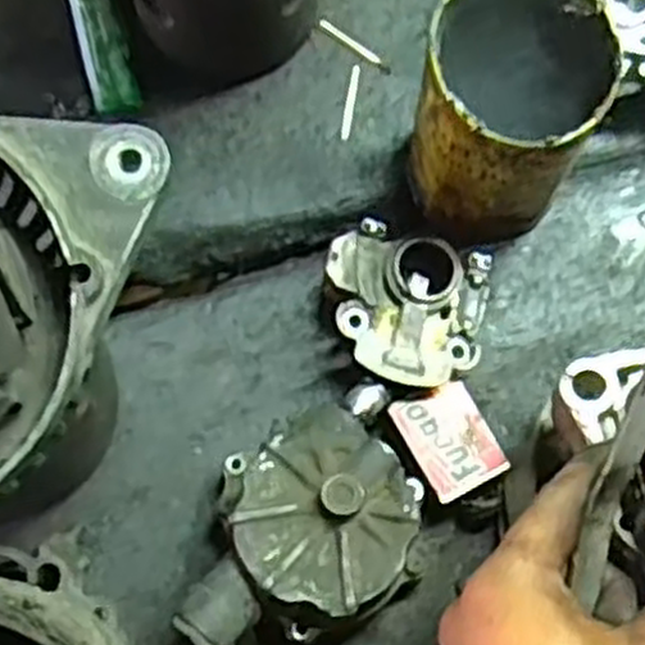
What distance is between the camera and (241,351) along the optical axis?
48.9 centimetres

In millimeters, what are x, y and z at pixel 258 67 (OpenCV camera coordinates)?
(-29, -118, 497)

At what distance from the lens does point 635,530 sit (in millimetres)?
381

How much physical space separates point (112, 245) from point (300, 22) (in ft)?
0.710

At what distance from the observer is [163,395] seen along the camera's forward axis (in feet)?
1.591

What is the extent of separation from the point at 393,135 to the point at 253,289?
4.06 inches

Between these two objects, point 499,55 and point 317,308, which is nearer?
point 499,55

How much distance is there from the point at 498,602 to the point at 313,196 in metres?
0.254

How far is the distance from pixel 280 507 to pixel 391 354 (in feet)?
0.287

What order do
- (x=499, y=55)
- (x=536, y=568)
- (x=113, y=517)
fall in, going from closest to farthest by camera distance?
(x=536, y=568) → (x=499, y=55) → (x=113, y=517)

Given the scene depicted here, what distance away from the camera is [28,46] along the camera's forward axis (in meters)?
0.527

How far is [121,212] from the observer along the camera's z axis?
0.332m

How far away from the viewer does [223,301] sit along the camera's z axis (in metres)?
0.498

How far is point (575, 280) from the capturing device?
1.610 ft

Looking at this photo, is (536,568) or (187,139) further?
(187,139)

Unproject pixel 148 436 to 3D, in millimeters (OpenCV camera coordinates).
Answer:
(-83, 56, 480)

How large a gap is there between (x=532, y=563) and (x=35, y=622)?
0.176 m

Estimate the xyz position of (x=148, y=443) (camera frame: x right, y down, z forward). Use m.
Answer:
(-0.083, 0.059, 0.480)

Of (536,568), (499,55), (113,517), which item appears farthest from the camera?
(113,517)

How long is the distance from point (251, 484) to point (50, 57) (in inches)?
9.64

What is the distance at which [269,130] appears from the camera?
1.691 ft

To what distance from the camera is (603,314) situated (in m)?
0.484
